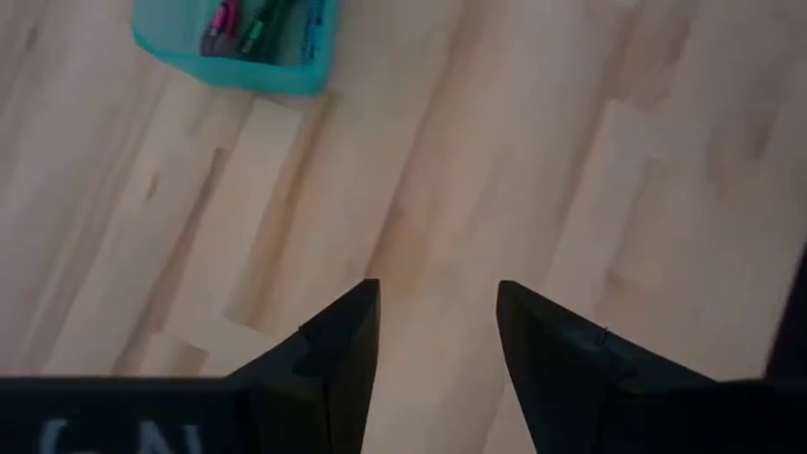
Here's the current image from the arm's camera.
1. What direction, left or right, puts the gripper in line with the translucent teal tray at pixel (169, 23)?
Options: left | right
left
